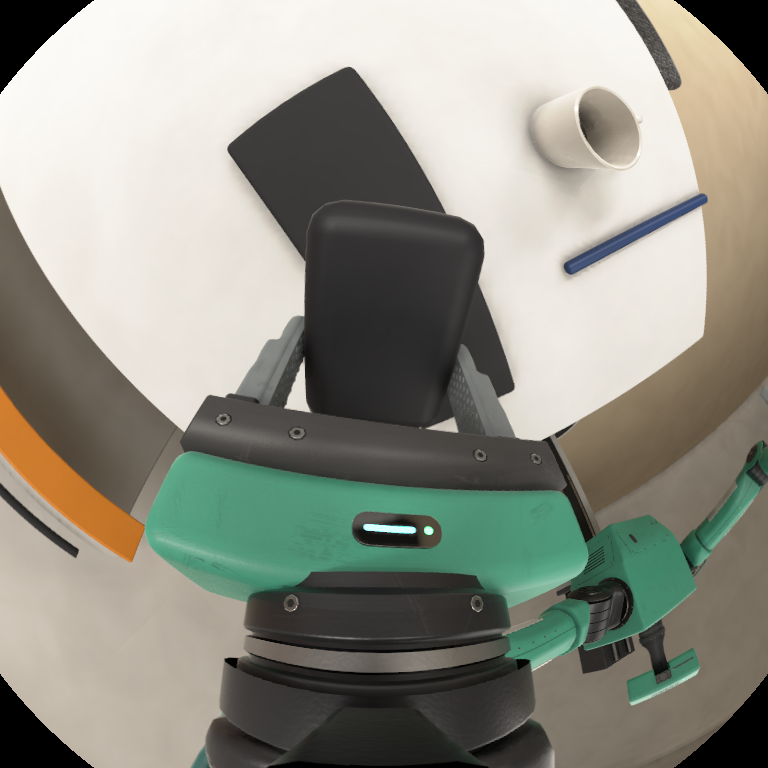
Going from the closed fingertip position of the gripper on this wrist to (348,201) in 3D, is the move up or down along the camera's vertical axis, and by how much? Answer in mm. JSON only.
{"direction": "up", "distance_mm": 53}

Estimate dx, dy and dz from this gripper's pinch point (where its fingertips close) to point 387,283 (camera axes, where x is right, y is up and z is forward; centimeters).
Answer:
(0.4, 1.8, -5.0)

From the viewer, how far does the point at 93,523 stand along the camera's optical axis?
0.29 metres

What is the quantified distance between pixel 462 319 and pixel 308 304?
0.228 ft

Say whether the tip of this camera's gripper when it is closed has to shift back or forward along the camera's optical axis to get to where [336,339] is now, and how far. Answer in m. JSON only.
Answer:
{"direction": "back", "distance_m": 0.035}

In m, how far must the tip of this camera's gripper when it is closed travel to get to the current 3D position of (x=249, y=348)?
0.26

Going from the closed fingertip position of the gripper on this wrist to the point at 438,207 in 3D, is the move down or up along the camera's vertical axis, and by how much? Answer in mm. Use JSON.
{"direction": "up", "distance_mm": 147}

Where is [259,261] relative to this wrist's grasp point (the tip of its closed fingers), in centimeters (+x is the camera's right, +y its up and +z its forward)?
(-13.8, 11.5, 12.4)

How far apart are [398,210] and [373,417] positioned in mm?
104

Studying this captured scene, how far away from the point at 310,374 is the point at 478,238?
10.2 cm

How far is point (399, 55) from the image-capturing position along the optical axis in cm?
15.2

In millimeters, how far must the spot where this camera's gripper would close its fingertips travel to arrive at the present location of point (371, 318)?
41

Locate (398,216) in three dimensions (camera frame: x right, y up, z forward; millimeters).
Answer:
(6, 66, 101)

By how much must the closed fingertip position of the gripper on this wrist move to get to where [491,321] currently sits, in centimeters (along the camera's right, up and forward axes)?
(12.7, 4.9, 15.1)

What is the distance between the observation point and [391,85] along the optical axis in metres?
0.17

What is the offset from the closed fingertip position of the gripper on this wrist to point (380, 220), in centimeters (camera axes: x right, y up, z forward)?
(0.2, 4.1, -6.3)

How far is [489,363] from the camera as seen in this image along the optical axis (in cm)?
34.7

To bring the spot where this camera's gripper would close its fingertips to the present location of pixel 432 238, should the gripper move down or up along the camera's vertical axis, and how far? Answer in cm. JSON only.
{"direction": "up", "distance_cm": 3.4}

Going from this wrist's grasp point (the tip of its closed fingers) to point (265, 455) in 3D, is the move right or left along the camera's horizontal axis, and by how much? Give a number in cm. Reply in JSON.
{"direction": "left", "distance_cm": 2.5}

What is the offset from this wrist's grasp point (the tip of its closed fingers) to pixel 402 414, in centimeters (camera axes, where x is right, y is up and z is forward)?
(1.3, -3.9, -0.8)
